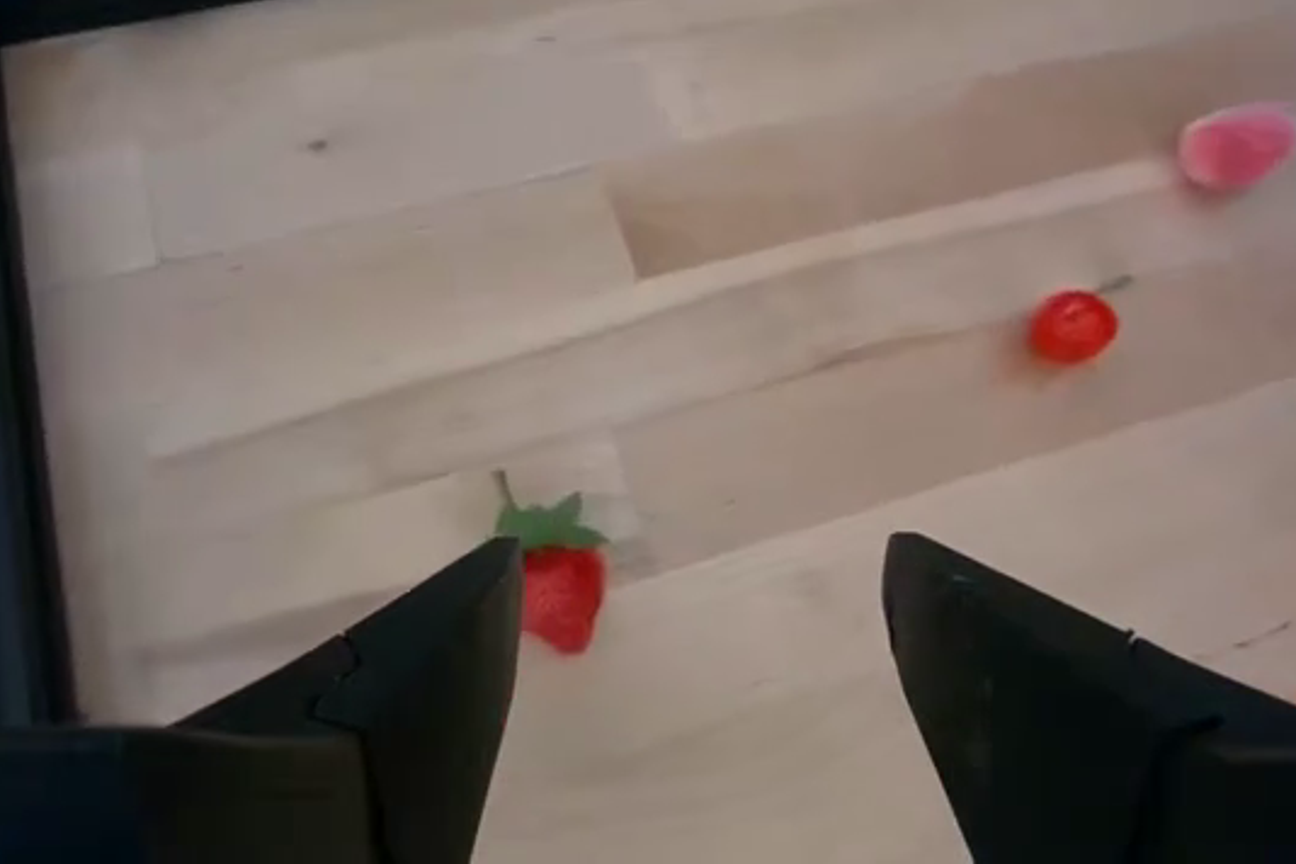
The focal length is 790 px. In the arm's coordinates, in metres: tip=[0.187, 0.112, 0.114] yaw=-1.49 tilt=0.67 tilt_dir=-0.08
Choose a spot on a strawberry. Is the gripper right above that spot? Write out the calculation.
Strawberry: at (554, 588)
Spot straight below the gripper: (594, 631)
Error right in the image ≈ -0.012 m
Error up in the image ≈ 0.011 m
Image right, in the arm's axes = (cos(yaw), sin(yaw)) = (cos(-1.49), sin(-1.49)) = (0.081, -0.997)
Image up, in the arm's axes = (-sin(yaw), cos(yaw)) = (0.997, 0.081)
Move = error right × image right + error up × image up = -0.012 × (0.081, -0.997) + 0.011 × (0.997, 0.081) = (0.010, 0.013) m
New position = tip + move = (0.187, 0.112) + (0.010, 0.013) = (0.197, 0.125) m
Distance to move = √(0.010² + 0.013²) = 0.016 m
Lined up (within 0.02 m)? 0.016 < 0.02, so yes
